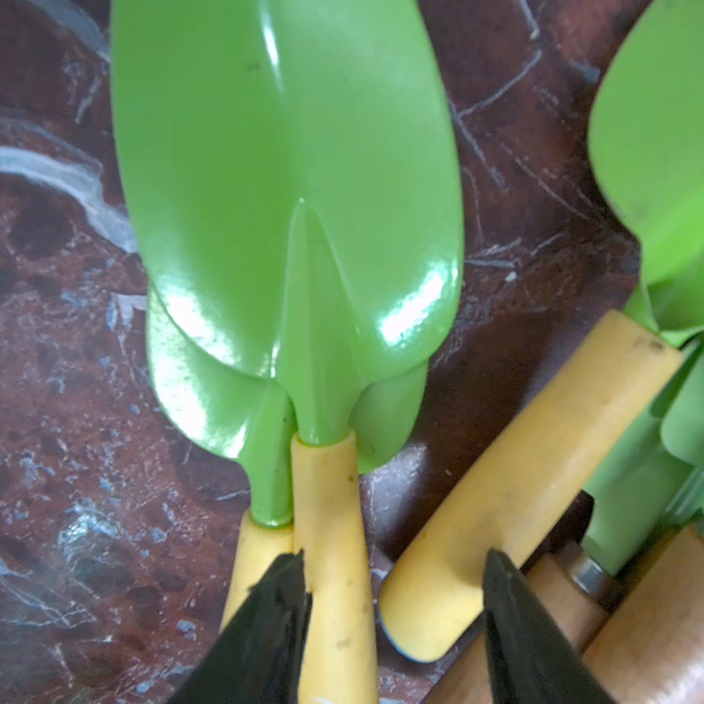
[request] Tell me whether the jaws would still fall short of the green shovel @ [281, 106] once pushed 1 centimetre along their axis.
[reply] yep
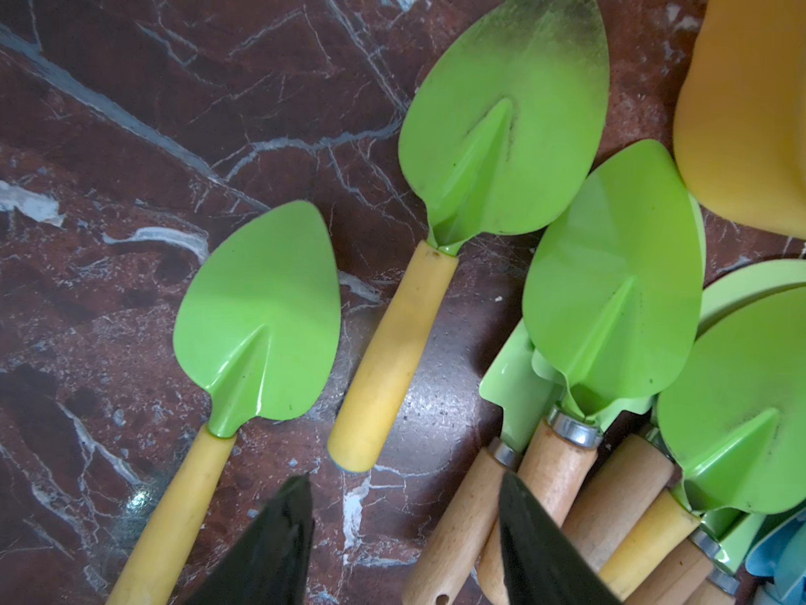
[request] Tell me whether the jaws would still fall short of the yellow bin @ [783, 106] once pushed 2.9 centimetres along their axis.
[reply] yep
